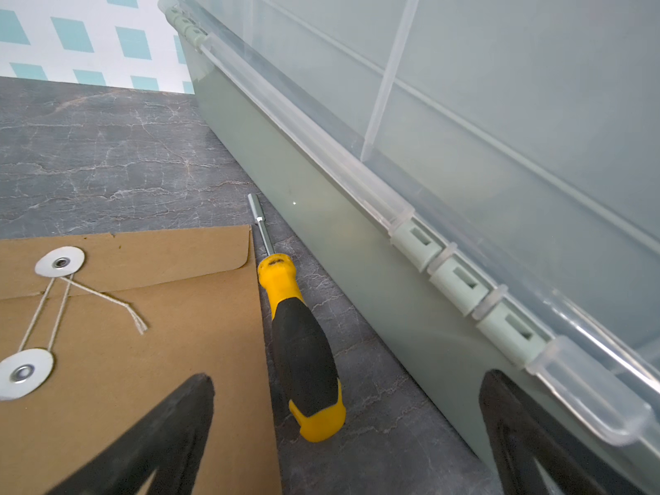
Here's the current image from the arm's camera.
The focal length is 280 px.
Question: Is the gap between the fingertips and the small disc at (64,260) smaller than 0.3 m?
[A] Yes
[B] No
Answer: A

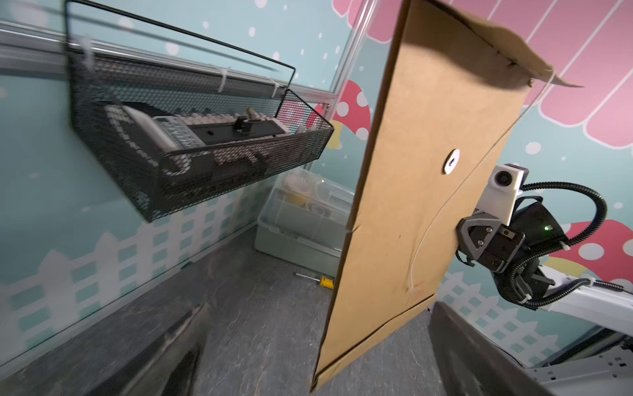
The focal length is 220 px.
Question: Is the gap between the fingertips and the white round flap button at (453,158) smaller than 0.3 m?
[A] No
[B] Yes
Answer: B

